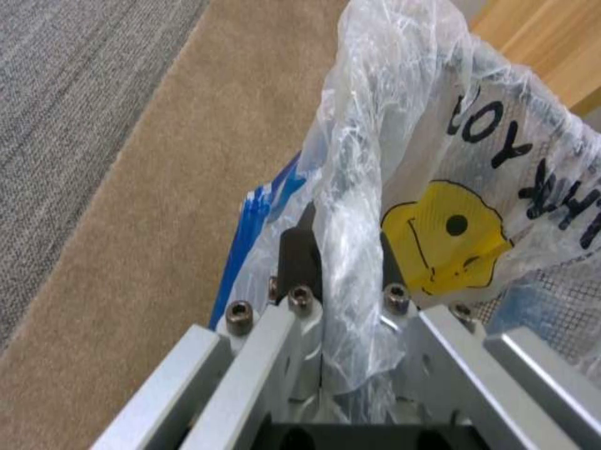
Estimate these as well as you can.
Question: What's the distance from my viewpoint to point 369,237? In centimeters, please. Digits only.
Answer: 10.9

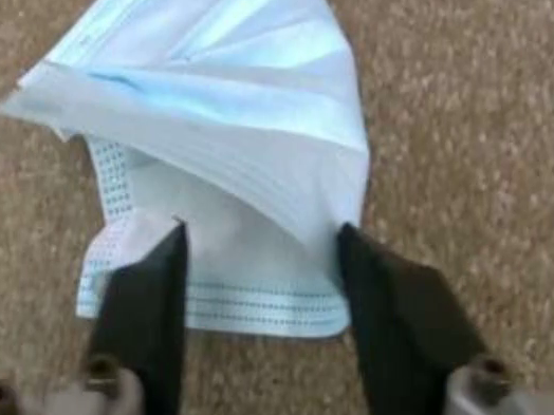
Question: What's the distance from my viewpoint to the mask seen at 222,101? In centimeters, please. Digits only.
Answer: 14.9

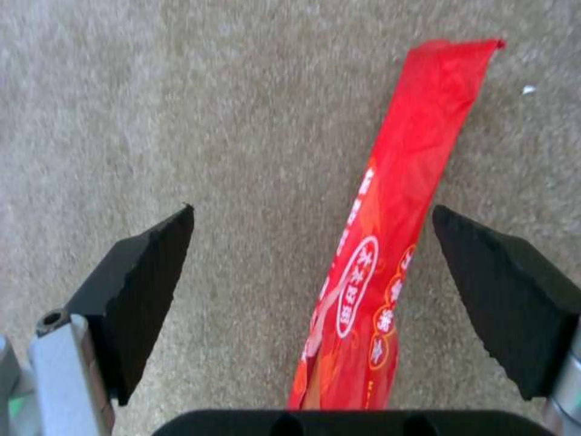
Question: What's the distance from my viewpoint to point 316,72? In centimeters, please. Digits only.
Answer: 22.0

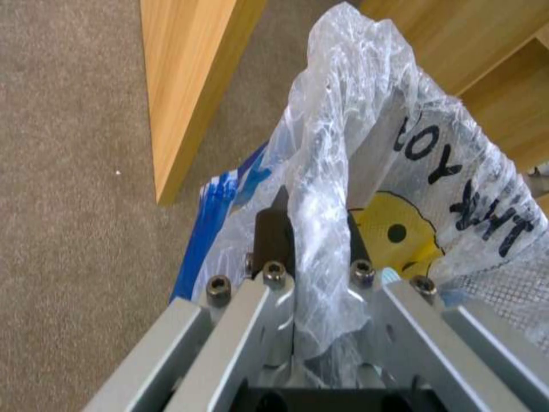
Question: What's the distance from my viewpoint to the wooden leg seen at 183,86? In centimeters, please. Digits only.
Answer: 37.3

